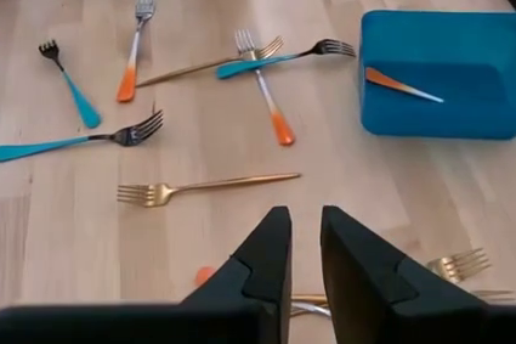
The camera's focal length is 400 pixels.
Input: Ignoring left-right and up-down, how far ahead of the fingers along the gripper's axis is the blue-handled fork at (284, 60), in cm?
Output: 40.9cm.
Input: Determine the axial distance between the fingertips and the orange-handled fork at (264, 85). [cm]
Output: 38.3cm.
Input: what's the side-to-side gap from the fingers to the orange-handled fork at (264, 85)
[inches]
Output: 0.4in to the left.
